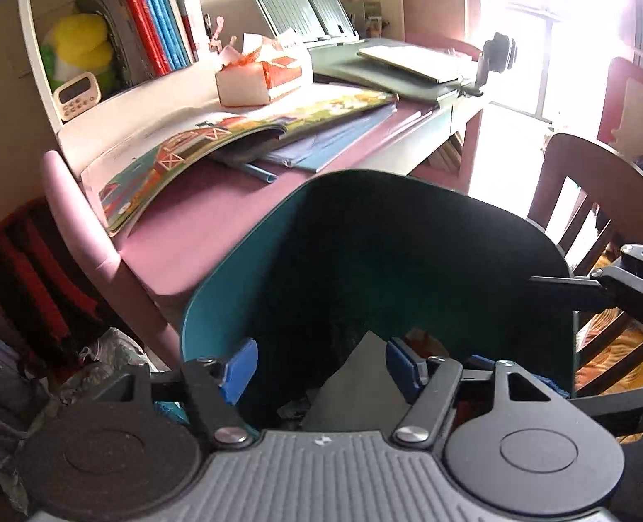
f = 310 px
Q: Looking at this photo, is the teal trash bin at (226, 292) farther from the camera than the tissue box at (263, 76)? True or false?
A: False.
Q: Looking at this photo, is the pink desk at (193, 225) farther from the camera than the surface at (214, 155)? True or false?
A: False.
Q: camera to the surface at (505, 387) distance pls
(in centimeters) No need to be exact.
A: About 7 cm.
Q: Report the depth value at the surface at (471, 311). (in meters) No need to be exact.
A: 0.29 m from the camera.
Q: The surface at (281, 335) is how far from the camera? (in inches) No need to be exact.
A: Looks like 11 in.
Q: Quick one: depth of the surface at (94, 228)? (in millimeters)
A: Its depth is about 192 mm.
